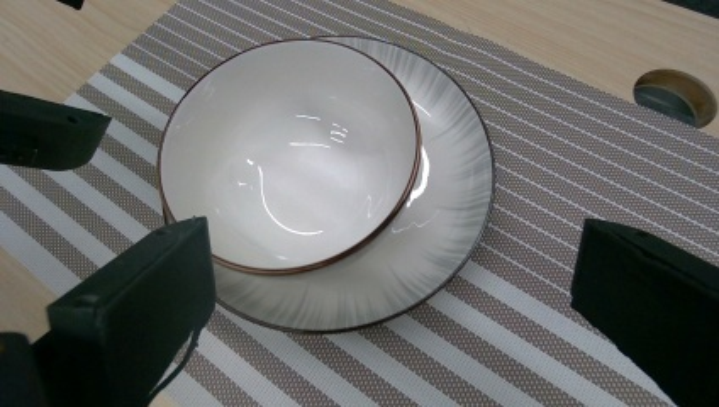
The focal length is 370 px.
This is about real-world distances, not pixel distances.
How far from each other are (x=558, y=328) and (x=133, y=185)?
26.9cm

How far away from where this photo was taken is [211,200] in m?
0.208

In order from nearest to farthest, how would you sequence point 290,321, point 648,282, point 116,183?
point 648,282
point 290,321
point 116,183

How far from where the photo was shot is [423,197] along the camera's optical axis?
21.6cm

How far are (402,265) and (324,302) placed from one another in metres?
0.046

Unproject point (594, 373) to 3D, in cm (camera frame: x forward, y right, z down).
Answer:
(18.3, 11.8, 8.6)

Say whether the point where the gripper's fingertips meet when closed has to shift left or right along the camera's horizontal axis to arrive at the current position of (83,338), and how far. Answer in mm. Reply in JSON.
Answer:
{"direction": "left", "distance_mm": 48}

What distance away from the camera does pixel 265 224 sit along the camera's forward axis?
21.4cm

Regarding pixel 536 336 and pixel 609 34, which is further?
pixel 609 34

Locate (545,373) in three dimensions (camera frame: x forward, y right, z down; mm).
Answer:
(184, 94, 86)

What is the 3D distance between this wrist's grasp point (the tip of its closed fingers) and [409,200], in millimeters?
106

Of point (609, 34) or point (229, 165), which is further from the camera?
point (609, 34)

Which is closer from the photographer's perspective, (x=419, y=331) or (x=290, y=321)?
(x=290, y=321)

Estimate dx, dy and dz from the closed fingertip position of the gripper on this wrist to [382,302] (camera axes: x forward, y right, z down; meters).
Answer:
(0.068, 0.003, 0.042)

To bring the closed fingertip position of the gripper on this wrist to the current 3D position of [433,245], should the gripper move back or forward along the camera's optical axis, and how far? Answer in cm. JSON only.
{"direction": "forward", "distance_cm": 8.7}

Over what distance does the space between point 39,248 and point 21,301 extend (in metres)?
0.032

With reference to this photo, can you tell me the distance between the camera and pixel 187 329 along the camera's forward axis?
0.248ft

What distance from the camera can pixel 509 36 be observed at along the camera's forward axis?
0.893 feet

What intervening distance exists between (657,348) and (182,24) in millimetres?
348

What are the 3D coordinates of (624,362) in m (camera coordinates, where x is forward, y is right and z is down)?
(0.184, 0.134, 0.080)

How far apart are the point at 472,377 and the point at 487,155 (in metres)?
0.116

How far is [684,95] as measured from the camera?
25.6 centimetres

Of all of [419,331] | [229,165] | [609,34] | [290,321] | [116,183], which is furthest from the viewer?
[609,34]

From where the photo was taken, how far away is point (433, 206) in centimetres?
21.2

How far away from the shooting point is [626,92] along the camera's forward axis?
0.247 metres

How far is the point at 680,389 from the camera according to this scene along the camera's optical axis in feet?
0.212

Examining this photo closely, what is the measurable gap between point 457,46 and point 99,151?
10.41 inches
